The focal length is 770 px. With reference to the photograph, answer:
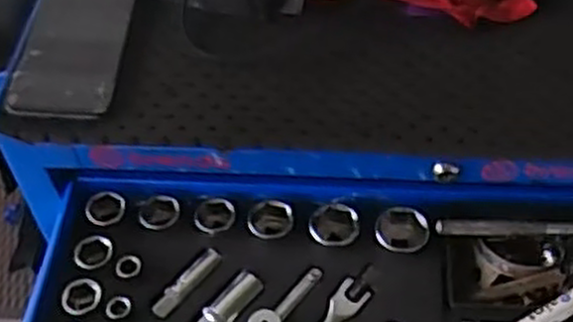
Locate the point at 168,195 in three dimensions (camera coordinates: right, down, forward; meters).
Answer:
(-0.095, 0.028, 0.626)

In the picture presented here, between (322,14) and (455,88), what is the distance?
0.126 meters

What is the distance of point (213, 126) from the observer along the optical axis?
1.876 ft

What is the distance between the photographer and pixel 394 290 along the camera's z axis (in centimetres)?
57.6

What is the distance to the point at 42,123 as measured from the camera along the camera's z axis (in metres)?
0.579

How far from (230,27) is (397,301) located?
0.257 metres

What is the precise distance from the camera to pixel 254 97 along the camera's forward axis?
1.925 feet

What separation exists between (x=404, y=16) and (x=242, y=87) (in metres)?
0.153

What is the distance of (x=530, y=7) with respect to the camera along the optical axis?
2.077 feet

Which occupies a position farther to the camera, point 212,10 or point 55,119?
point 212,10

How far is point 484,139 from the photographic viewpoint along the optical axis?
572mm

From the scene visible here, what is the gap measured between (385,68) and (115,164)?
0.224 m

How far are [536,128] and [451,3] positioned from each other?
0.133 m

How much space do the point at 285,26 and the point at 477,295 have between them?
0.260 m

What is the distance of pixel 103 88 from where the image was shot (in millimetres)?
597

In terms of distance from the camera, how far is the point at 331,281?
0.584 m

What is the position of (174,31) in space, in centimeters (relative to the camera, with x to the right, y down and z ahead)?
(-9.1, -10.7, 64.0)

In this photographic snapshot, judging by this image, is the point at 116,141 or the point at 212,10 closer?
the point at 116,141

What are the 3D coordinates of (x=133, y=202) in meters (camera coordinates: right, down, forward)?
(-0.122, 0.033, 0.624)

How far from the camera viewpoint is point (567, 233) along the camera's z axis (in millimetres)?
587
